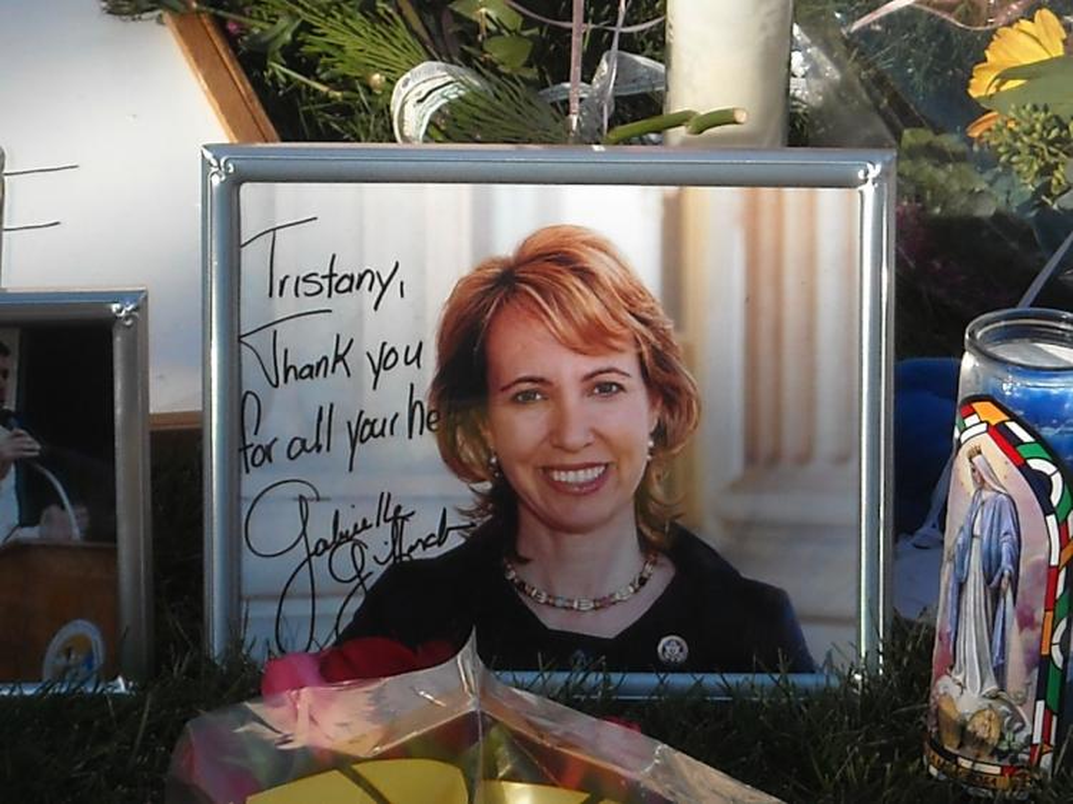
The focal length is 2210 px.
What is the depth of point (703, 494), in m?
0.898
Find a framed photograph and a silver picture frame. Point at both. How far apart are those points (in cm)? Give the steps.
Framed photograph: pixel (552, 404), depth ≈ 88.9 cm
Silver picture frame: pixel (551, 173), depth ≈ 88.8 cm
Difference in the image plane ≈ 9.3 cm
Depth difference = 88.9 - 88.8 = 0.1 cm
Straight-line distance = √(difference in the image plane² + depth difference²) = √(9.3² + 0.1²) = 9.3 cm
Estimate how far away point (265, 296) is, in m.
0.893
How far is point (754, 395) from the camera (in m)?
0.896
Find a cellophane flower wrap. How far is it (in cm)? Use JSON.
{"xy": [428, 747], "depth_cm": 74.5}
